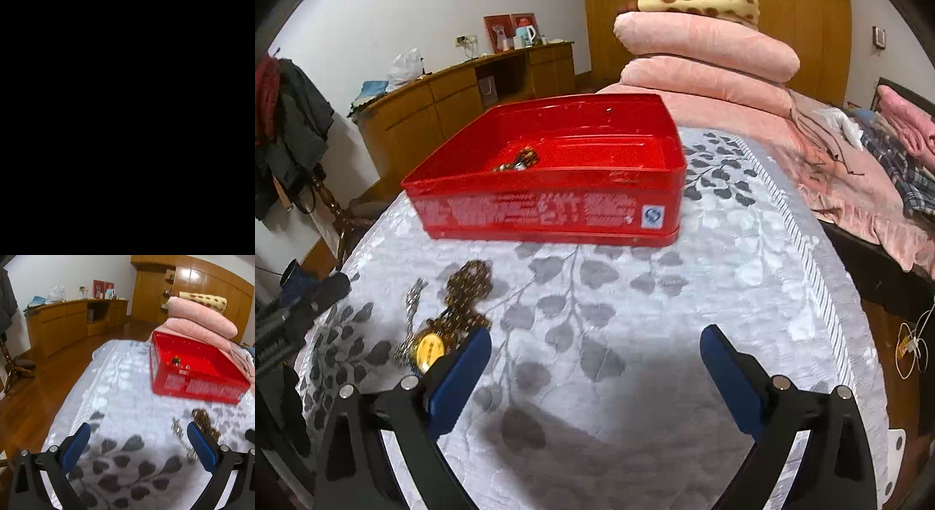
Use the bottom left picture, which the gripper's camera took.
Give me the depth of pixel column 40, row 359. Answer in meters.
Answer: 1.261 m
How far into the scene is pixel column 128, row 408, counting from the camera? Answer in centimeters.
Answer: 19.0 cm
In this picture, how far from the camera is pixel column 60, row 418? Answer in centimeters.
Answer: 16.1 cm
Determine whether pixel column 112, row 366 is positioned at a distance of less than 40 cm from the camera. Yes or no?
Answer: yes
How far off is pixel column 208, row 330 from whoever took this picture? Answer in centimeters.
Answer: 76.1 cm
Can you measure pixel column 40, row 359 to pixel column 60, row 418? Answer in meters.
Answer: 1.564 m
